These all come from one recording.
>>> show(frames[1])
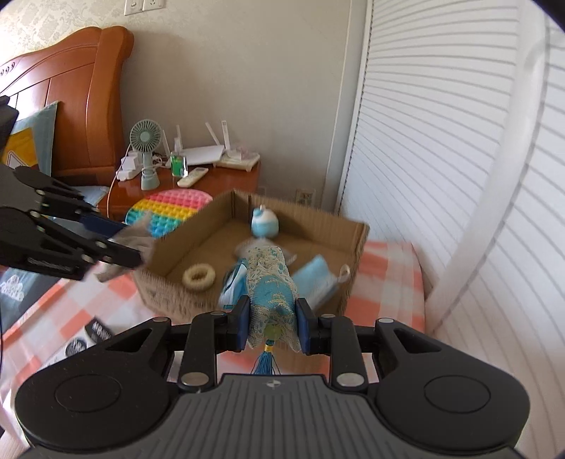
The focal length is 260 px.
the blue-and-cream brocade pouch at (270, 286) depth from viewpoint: 132 mm
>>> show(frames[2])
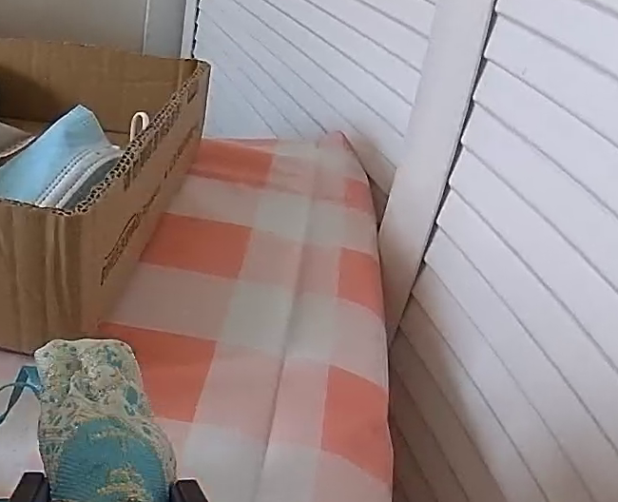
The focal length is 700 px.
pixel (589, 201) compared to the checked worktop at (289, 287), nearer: pixel (589, 201)
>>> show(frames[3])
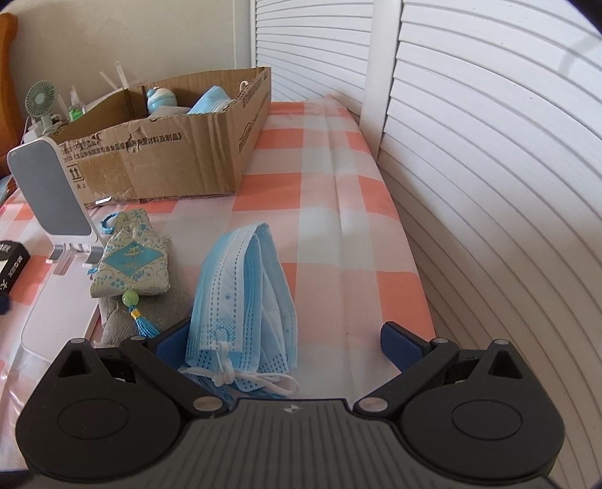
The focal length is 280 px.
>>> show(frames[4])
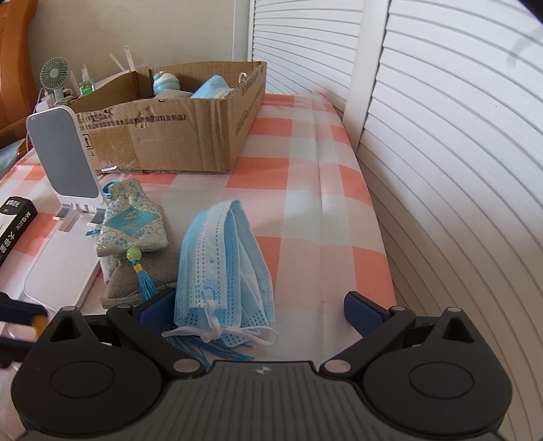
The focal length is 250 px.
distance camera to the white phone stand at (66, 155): 135 mm
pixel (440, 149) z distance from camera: 219 mm
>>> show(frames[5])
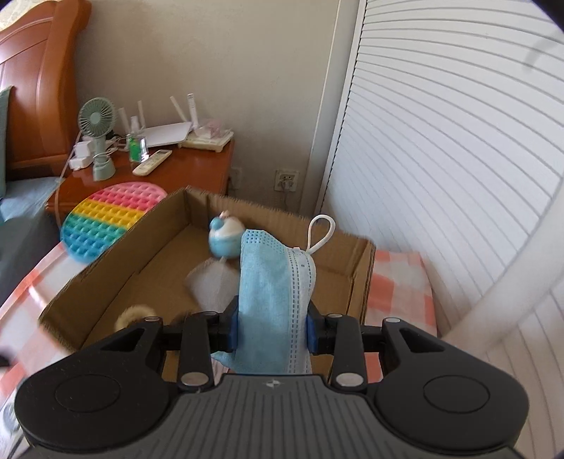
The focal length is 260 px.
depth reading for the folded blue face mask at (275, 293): 119 mm
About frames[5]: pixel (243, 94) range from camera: 743 mm
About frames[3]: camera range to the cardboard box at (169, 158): 200 mm
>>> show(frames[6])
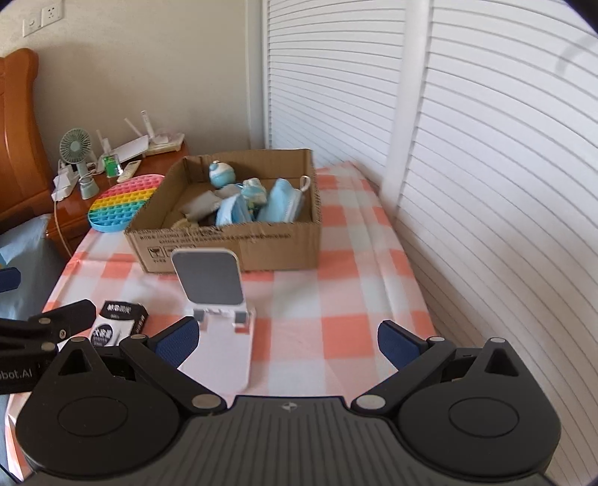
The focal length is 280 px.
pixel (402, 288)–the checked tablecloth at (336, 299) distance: 90 mm
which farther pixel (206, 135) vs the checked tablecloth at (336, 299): pixel (206, 135)
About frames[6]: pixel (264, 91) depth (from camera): 937 mm
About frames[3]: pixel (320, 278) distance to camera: 174 mm
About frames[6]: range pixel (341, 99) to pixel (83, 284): 639 mm
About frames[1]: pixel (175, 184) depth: 759 mm
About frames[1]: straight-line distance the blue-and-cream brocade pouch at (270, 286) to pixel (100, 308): 321 mm
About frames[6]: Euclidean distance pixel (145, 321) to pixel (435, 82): 505 mm
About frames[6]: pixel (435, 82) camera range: 296 mm
